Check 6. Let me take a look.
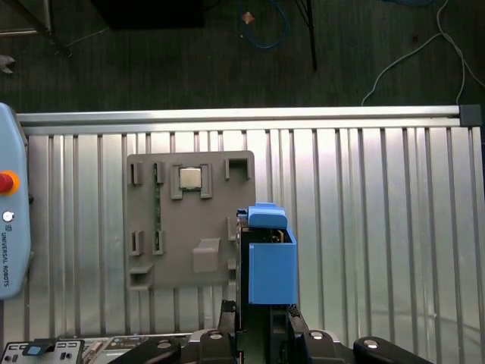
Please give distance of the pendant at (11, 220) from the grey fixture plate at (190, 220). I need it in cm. 26.2
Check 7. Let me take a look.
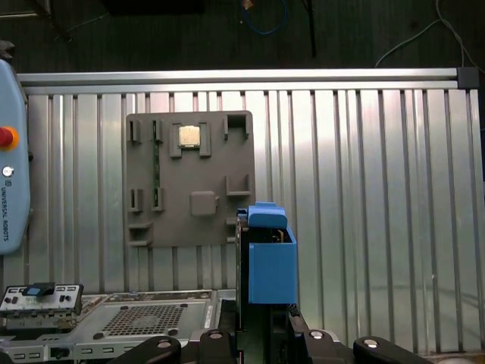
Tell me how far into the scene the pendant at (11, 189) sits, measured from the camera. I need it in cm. 44.1
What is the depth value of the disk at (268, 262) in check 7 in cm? 12.4
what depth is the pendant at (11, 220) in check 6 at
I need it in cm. 43.9
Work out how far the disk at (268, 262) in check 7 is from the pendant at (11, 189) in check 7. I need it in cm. 47.7
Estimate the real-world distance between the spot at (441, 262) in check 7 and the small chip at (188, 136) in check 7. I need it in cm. 47.4
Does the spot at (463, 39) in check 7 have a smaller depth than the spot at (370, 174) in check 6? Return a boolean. False
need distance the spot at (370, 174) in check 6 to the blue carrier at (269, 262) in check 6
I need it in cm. 44.2
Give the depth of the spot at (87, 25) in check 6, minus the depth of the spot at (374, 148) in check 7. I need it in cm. 80.0
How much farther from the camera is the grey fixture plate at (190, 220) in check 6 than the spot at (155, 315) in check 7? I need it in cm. 10.2
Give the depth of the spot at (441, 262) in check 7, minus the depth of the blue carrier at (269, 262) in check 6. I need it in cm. 38.5
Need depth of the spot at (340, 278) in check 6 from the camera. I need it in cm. 49.7
